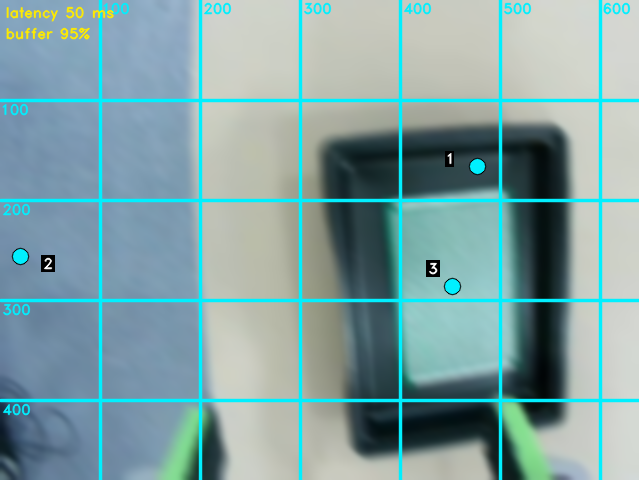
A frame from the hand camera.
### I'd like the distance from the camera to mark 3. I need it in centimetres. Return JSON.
{"answer_cm": 29.9}

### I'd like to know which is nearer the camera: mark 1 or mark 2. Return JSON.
{"answer": "mark 1"}

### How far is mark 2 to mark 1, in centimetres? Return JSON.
{"answer_cm": 126.2}

